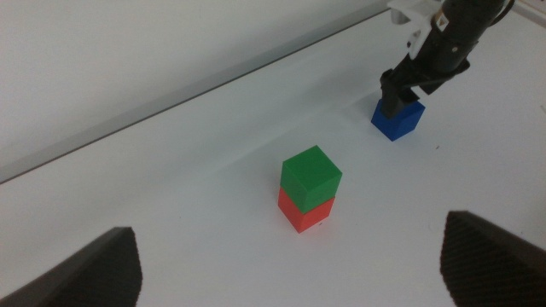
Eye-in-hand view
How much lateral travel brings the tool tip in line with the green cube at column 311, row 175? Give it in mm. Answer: Right by 40 mm
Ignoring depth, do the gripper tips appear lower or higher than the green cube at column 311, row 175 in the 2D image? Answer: Lower
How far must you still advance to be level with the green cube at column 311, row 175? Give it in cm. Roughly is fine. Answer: 29 cm
